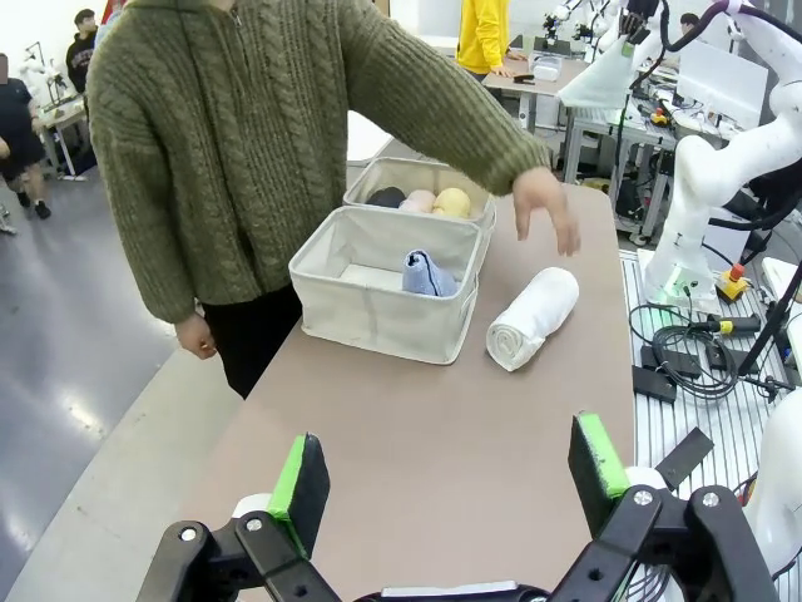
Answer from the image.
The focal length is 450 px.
Q1. Of the two, the yellow roll at pixel [453, 203] and the white roll at pixel [541, 307], which is closest to the camera?
A1. Should be the white roll.

Q2. Set the gripper width for the white roll at pixel [541, 307]: how wide is it? No need to be exact.
A2. 79 mm or so.

Q3. What is the distance between the camera and the olive knit sweater? No need to be exact.
A3. Around 580 mm.

